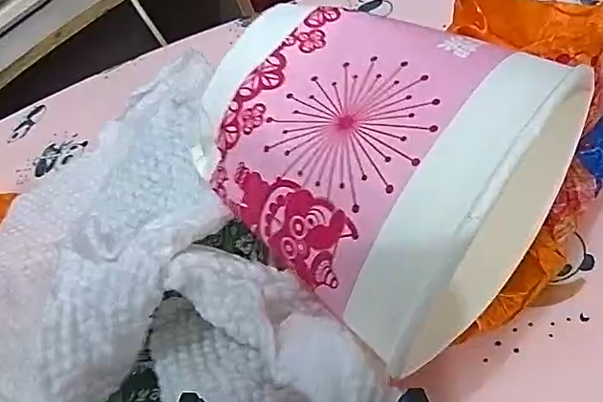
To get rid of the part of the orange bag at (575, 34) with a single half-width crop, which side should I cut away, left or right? Right.
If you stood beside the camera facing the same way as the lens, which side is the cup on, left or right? Right.
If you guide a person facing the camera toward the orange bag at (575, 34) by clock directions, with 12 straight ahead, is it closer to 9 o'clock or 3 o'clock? 9 o'clock.
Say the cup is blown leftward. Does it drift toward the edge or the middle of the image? The middle.
